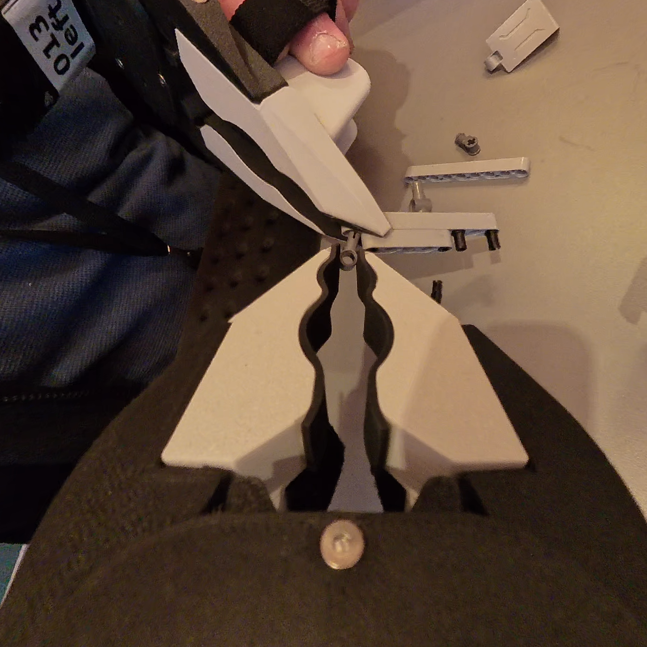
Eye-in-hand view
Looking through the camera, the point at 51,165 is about 9.7 in away.
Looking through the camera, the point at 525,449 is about 2.6 in away.
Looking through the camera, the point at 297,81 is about 5.5 in away.
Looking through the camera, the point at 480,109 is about 8.4 in away.
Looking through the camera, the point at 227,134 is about 6.3 in away.
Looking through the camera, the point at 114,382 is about 10.8 in away.
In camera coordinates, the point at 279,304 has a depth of 4.0 in.
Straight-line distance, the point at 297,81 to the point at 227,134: 1.5 in.
